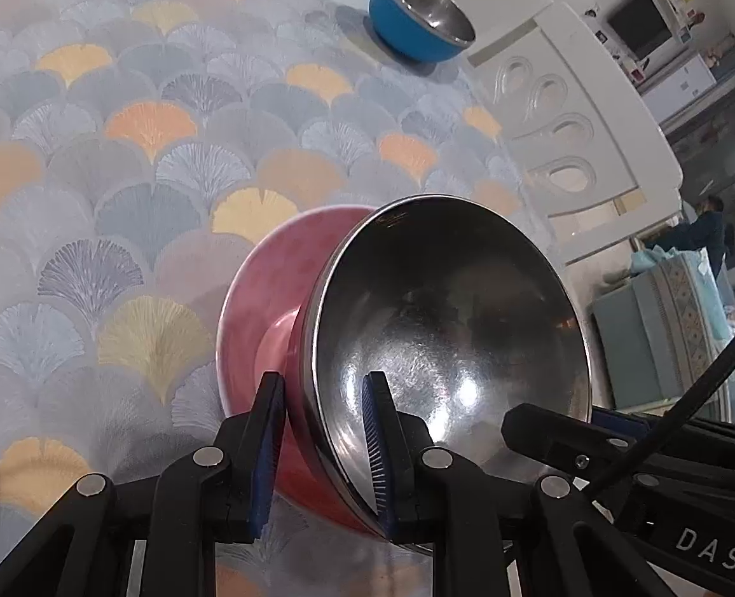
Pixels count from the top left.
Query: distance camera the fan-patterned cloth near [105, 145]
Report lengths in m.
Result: roughly 0.176 metres
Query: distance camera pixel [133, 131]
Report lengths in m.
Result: roughly 0.187 metres
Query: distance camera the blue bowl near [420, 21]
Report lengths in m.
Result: roughly 0.292 metres
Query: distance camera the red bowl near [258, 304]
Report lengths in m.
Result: roughly 0.147 metres
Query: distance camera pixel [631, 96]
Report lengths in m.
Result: roughly 0.355 metres
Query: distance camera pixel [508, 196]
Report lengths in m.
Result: roughly 0.352 metres
